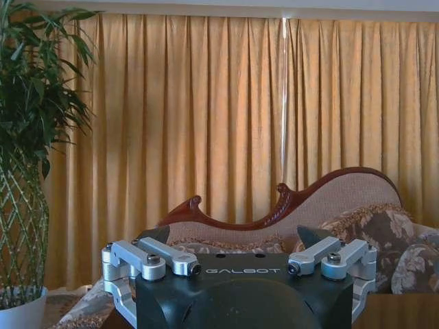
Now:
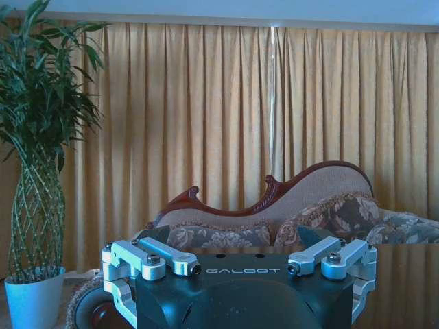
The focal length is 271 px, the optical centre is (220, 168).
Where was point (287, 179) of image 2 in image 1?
[300, 188]
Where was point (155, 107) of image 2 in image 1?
[154, 106]
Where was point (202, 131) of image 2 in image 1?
[206, 134]
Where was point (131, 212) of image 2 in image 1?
[127, 222]
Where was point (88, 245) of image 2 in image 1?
[80, 259]
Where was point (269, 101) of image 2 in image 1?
[280, 100]
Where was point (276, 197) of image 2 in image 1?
[290, 209]
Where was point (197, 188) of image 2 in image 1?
[199, 197]
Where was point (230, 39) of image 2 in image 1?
[237, 32]
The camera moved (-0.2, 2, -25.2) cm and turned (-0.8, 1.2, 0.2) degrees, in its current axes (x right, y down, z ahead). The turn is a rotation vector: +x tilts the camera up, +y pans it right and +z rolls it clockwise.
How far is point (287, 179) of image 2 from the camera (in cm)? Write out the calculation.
Match in image 1: (300, 188)
Lens distortion: small
With the camera's turn undone = (300, 188) rotated by (0.8, -1.2, -0.2) degrees = (294, 184)
Parallax in x = 294 - 287 = 7 px, too small to triangulate
Depth: about 255.9 cm
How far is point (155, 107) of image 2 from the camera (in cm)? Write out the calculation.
Match in image 1: (154, 106)
Lens distortion: small
With the camera's turn undone = (154, 106) rotated by (0.8, -1.2, -0.2) degrees = (148, 102)
Parallax in x = 148 - 155 = -7 px, too small to triangulate
Depth: about 248.0 cm
